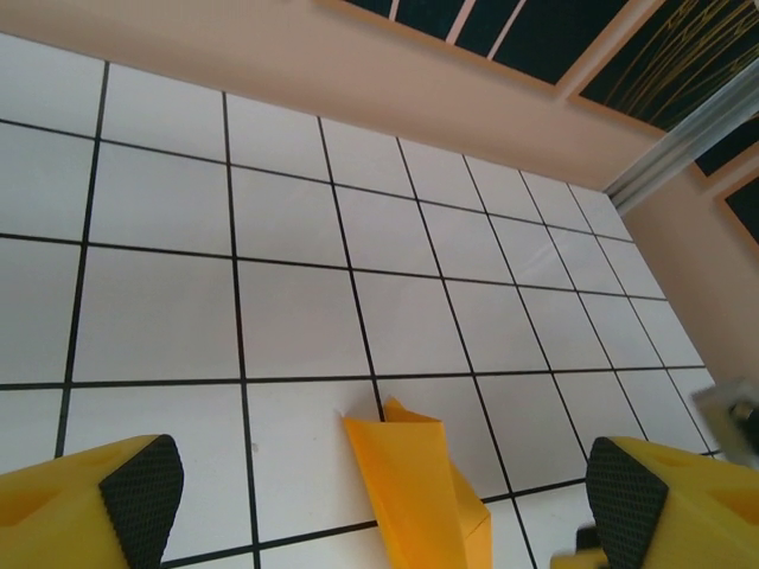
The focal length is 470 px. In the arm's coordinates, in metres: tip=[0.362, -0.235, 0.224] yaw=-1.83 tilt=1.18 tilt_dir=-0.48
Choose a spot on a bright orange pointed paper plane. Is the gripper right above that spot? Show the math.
Bright orange pointed paper plane: pixel (433, 520)
Going straight down, the gripper lands: below the picture
Error right in the picture ≈ 0.120 m
Error up in the picture ≈ 0.029 m
Picture right, in the arm's axes = (cos(yaw), sin(yaw)) = (cos(-1.83), sin(-1.83)) = (-0.256, -0.967)
Picture up, in the arm's axes = (-sin(yaw), cos(yaw)) = (0.967, -0.256)
Move = error right × picture right + error up × picture up = 0.120 × (-0.256, -0.967) + 0.029 × (0.967, -0.256) = (-0.003, -0.123) m
Target = tip + move = (0.362, -0.235) + (-0.003, -0.123) = (0.359, -0.358) m
Length of the move = √((-0.003)² + (-0.123)²) = 0.123 m
Lined up (within 0.02 m)? 0.123 ≥ 0.02, so no
